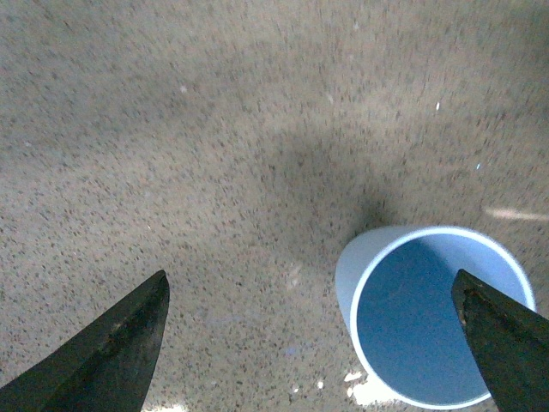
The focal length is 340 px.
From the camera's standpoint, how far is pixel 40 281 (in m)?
0.243

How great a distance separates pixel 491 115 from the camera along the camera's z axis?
0.817ft

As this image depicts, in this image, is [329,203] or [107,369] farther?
[329,203]

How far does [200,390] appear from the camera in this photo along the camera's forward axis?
241mm

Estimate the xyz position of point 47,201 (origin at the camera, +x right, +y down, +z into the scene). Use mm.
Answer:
(-164, -7, 246)

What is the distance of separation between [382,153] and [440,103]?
0.190 ft

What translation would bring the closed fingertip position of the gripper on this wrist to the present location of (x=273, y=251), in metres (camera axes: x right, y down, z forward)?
(-0.009, 0.008, 0.142)

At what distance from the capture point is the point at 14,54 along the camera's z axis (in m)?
0.252

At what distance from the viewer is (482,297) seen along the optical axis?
0.087 metres

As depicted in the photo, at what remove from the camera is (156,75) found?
251 mm

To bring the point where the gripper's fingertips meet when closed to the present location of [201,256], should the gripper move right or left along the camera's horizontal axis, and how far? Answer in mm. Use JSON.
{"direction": "left", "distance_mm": 61}

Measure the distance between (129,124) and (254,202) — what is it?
10.7 cm

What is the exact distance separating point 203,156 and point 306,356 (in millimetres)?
160

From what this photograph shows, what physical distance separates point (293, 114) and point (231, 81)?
0.171 feet

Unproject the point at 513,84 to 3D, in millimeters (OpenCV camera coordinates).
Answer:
(177, -93, 250)

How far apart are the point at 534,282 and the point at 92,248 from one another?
32.0 centimetres

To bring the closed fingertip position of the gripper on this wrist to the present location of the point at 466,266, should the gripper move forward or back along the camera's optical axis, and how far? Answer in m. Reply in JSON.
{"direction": "forward", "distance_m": 0.063}

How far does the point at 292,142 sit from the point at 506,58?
17.2 centimetres

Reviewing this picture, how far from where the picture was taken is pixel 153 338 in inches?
3.56

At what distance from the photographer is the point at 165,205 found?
0.246 meters

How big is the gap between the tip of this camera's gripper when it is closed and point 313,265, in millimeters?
144

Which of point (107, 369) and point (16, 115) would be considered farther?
point (16, 115)

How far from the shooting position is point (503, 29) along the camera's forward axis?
25.4 centimetres

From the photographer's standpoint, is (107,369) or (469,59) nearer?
(107,369)

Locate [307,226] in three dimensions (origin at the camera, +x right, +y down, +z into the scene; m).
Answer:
(0.024, 0.011, 0.245)
